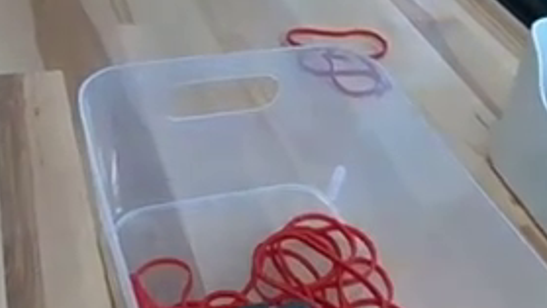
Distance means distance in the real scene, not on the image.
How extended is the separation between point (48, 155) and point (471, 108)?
27.1 cm

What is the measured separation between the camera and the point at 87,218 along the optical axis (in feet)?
1.016

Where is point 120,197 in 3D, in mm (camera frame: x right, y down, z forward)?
(-79, 22, 324)

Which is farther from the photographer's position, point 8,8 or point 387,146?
point 8,8

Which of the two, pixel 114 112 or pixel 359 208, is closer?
pixel 114 112

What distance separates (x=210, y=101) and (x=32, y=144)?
11.1cm

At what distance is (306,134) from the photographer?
0.384 metres

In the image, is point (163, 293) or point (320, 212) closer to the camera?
point (163, 293)

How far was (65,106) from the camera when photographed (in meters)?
0.373

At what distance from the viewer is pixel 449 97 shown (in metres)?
0.443

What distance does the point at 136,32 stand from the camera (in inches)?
17.54

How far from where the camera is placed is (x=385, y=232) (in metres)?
0.336

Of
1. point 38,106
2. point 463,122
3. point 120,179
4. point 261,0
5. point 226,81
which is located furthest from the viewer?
point 261,0

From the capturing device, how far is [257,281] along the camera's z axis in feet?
0.955

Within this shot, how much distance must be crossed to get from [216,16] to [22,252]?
0.825 ft

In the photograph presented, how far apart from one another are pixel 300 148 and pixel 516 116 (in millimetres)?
118

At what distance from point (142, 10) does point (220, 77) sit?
0.202 meters

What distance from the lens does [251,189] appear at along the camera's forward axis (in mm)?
344

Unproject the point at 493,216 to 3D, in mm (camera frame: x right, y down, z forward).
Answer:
(119, 35, 358)

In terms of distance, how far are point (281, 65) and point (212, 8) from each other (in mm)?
201

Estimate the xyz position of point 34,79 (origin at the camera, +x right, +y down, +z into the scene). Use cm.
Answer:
(-14.8, -4.6, 38.9)

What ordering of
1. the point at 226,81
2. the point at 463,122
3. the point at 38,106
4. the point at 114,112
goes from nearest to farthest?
1. the point at 114,112
2. the point at 226,81
3. the point at 38,106
4. the point at 463,122

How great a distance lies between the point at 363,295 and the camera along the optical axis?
297mm
